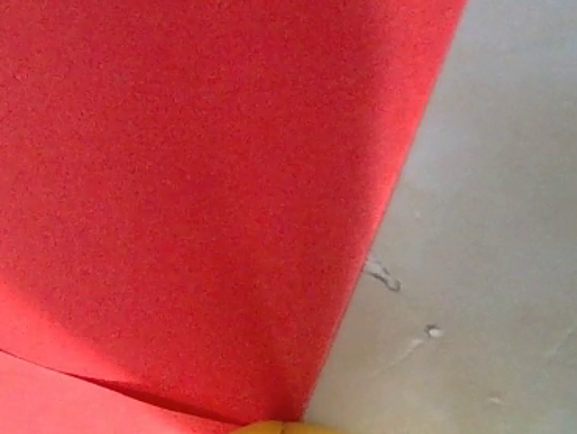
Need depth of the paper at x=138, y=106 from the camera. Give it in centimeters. 8.7
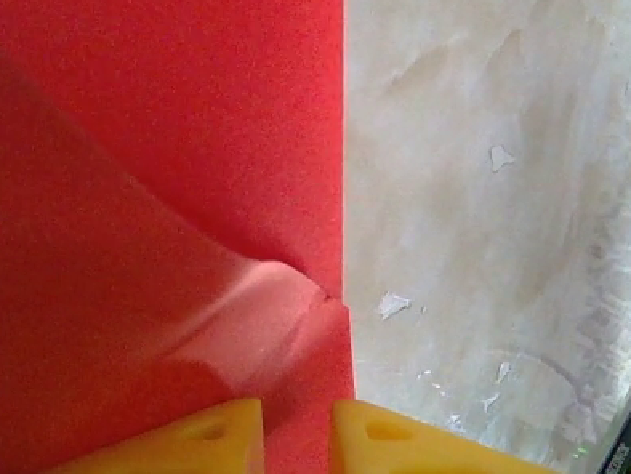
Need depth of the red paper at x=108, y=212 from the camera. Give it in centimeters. 6.9
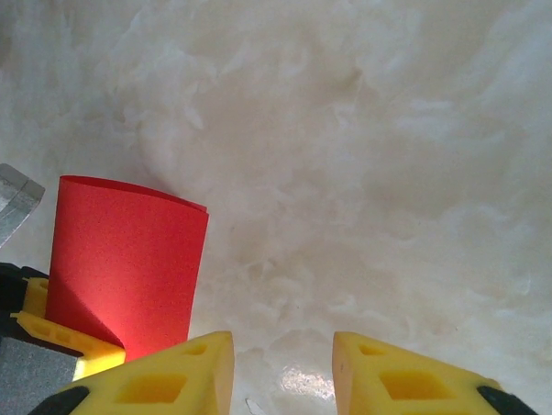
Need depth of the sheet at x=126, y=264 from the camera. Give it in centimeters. 17.5
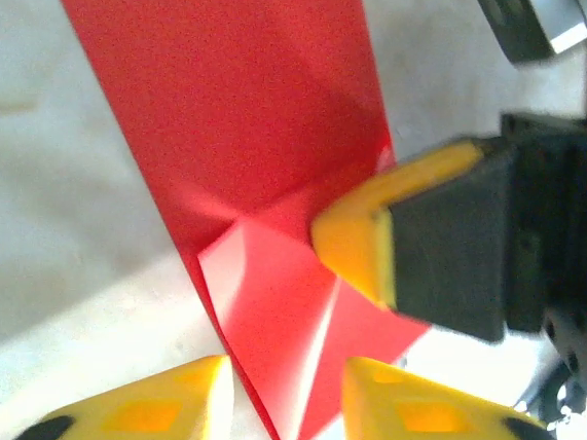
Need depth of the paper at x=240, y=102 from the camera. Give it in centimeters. 13.0
